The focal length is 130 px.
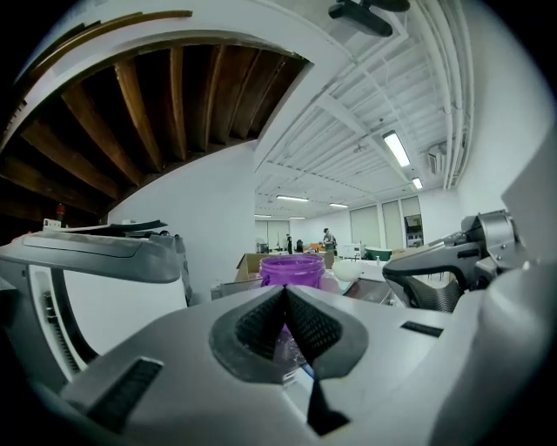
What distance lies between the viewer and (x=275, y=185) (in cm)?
356.4

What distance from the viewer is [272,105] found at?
1239mm

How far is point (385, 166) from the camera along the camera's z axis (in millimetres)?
2532

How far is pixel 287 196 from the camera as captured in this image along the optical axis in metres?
3.903

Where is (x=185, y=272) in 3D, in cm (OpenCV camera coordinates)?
(-77.9, 41.5, 89.2)

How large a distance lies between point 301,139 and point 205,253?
2159 millimetres

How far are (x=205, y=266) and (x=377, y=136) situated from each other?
308.3cm

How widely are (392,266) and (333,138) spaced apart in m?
2.369

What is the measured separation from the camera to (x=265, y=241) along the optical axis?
17.556 feet

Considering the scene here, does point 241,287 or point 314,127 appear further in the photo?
point 314,127

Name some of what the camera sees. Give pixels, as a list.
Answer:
- wooden staircase (130,104)

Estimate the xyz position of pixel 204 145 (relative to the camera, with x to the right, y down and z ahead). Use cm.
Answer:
(-84.5, -83.3, 121.2)

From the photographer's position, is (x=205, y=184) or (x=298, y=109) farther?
(x=205, y=184)

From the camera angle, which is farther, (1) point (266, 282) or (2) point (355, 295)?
(2) point (355, 295)

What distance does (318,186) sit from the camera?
3.712 metres

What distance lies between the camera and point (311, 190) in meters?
3.978

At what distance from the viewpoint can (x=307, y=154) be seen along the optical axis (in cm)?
233.8

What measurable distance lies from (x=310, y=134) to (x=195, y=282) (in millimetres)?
2562
